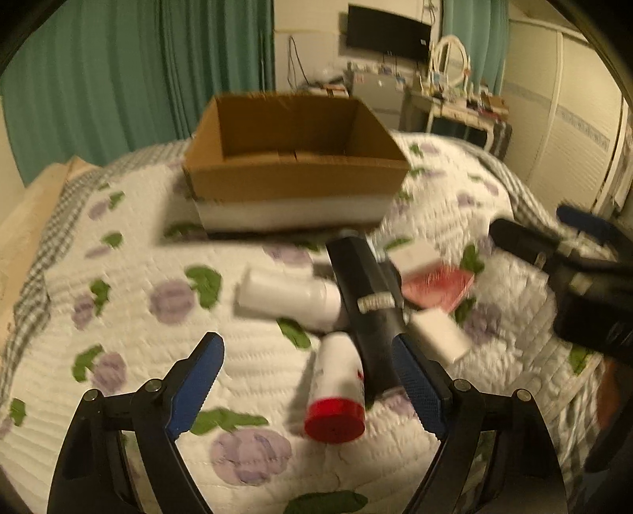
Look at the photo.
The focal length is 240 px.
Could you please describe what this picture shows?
A gripper with its jaws apart faces several bottle-like containers and other small items in front of a cardboard box on a floral quilted bed, with teal curtains, a wall-mounted television and a dressing table in the background.
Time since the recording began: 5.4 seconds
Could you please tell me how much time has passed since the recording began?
5.4 seconds
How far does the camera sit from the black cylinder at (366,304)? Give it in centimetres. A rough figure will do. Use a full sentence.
In this image, the depth of the black cylinder at (366,304) is roughly 18 cm.
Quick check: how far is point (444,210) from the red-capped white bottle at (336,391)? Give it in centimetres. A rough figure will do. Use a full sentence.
The real-world distance between point (444,210) and the red-capped white bottle at (336,391) is approximately 26 cm.
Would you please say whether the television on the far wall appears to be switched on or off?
Switched off
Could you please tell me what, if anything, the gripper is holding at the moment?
The gripper's jaws are apart and it isn't holding anything.
